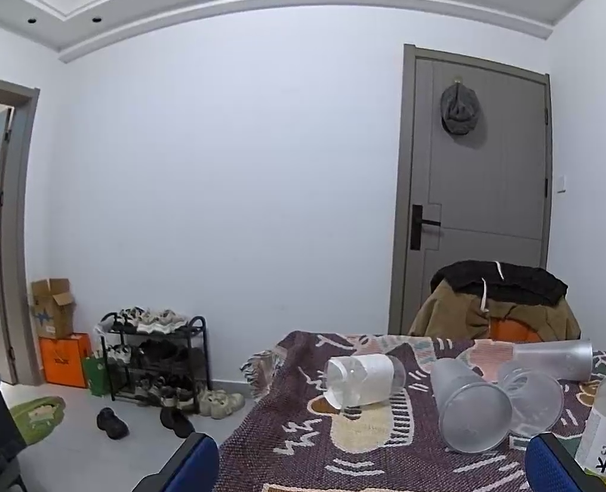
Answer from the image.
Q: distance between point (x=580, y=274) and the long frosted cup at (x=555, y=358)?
1.20 metres
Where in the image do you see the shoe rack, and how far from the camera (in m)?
(x=155, y=352), 1.84 metres
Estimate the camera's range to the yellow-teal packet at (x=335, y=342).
There isn't a yellow-teal packet in this view.
